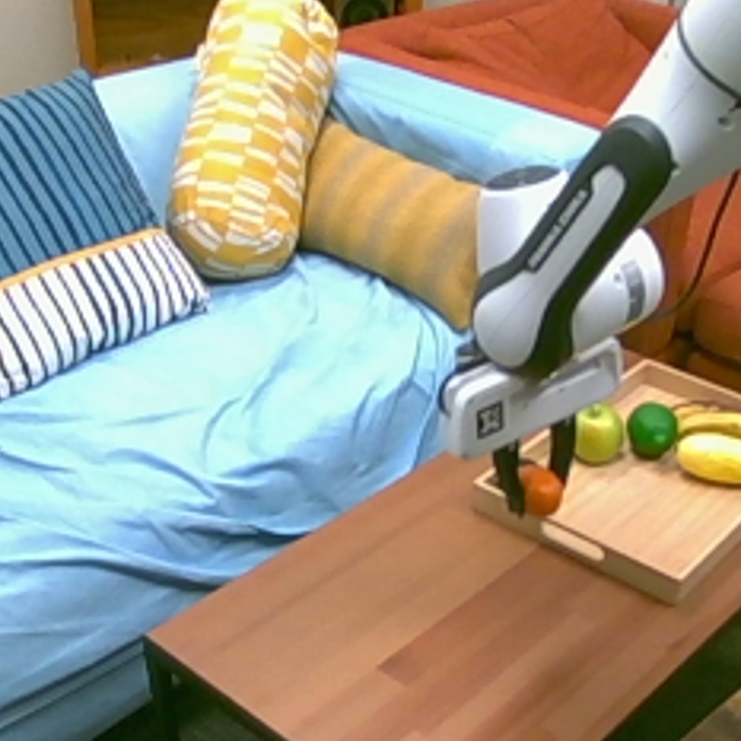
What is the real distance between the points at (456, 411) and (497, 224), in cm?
17.7
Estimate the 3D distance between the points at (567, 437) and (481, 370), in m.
0.14
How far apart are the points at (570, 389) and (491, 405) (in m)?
0.09
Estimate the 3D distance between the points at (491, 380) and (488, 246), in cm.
12.7
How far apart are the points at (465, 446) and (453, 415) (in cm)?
3.4
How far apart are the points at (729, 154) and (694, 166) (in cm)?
2.6
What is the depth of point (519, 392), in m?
1.19
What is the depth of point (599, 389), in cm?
124.3
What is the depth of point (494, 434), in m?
1.19
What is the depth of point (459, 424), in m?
1.16
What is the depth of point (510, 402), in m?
1.19
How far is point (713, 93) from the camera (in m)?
0.85
